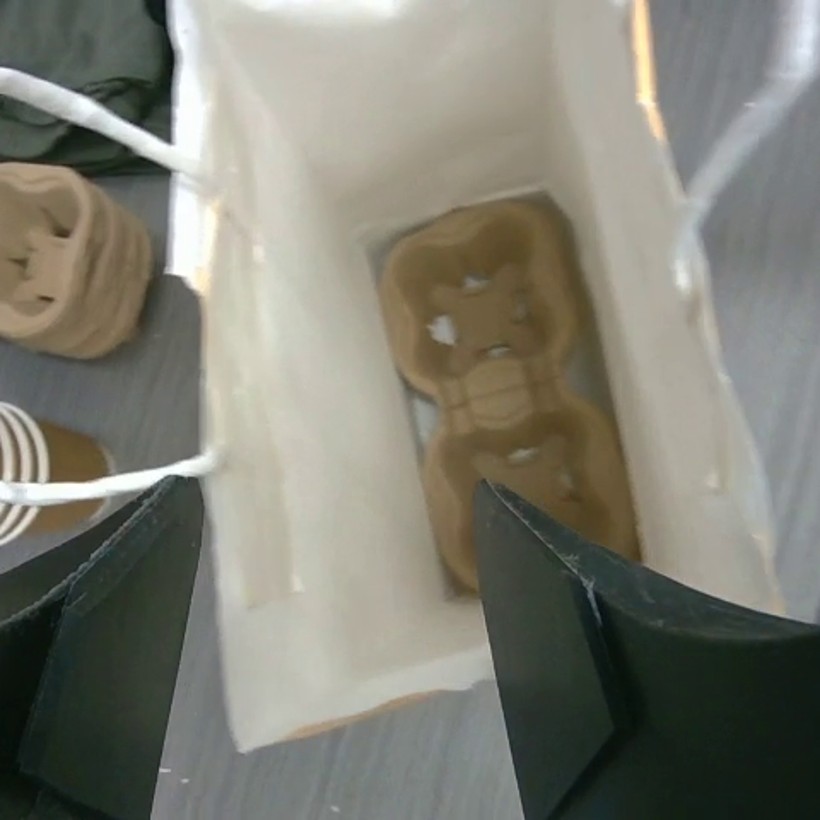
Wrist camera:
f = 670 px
1. The gripper needs to line up with the cardboard cup carrier seen at (503, 402); what side-to-side move does that take?
(a) right by 0.09 m
(b) left by 0.09 m
(a) right by 0.09 m
2. Would the gripper still be short of the cardboard cup carrier seen at (503, 402) after advancing 0.22 m in the direction it points?
(a) Yes
(b) No
(b) No
